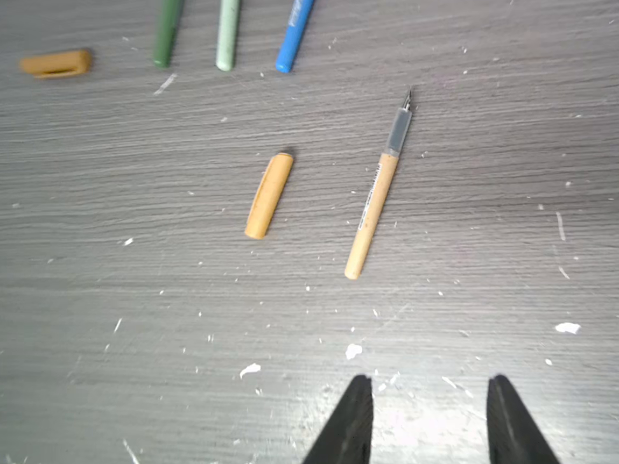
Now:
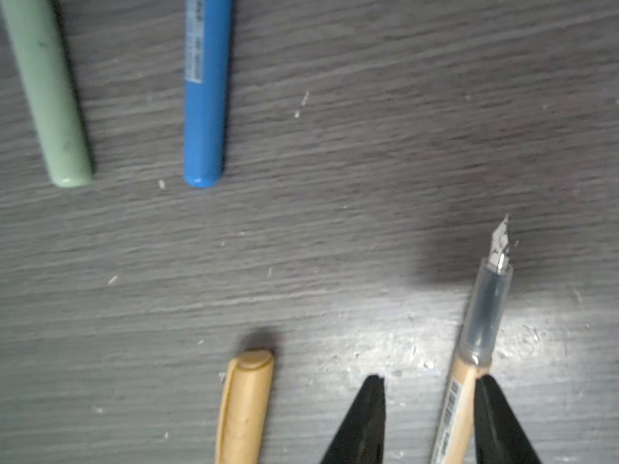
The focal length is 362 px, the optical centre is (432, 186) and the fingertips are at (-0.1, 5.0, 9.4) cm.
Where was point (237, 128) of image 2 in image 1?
[302, 51]
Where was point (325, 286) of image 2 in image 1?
[326, 126]
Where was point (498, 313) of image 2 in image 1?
[402, 131]
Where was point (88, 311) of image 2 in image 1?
[205, 136]
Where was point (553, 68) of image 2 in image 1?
[437, 33]
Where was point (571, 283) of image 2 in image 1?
[440, 127]
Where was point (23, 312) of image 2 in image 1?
[171, 135]
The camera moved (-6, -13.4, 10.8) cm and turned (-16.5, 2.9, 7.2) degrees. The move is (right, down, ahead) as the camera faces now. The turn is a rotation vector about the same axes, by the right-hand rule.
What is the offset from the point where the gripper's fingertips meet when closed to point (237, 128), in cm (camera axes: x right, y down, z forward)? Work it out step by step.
In image 1: (302, 51)
Lens distortion: small, but non-square pixels can throw off triangulation
Estimated depth ≈ 11.9 cm
Right of the camera = (x - centre x) * depth / focal length = (237 - 432) * 11.9 / 362 = -6.4 cm
Down from the camera = (y - centre y) * depth / focal length = (128 - 186) * 11.9 / 362 = -1.9 cm
From the fingertips = (right, down, depth) - fingertips = (-6.4, -1.9, 11.9) - (-0.1, 5.0, 9.4) = (-6.3, -6.9, 2.5) cm
Between the fingers? no
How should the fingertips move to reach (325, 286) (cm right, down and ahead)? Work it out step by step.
In image 1: (326, 126)
Lens distortion: small
With the camera's turn undone = (326, 126) rotated by (16.5, -2.9, -7.2) degrees = (280, 26)
Shift in y = 26 - 286 = -260 px
Pixels from centre = 26 - 186 = -160 px
Depth = (focal length * move down - pixels from centre * move ahead) / shift = (362 * (-13.4) - (-160) * 10.8) / (-260) = (-4850.8 - (-1728)) / (-260) = -3122.8 / (-260) = 12.0 cm
Right of the camera ≈ -3.5 cm
Down from the camera ≈ 3.1 cm
From the fingertips = (right, down, depth) - fingertips = (-3.5, 3.1, 12.0) - (-0.1, 5.0, 9.4) = (-3.4, -1.9, 2.6) cm
Between the fingers? no
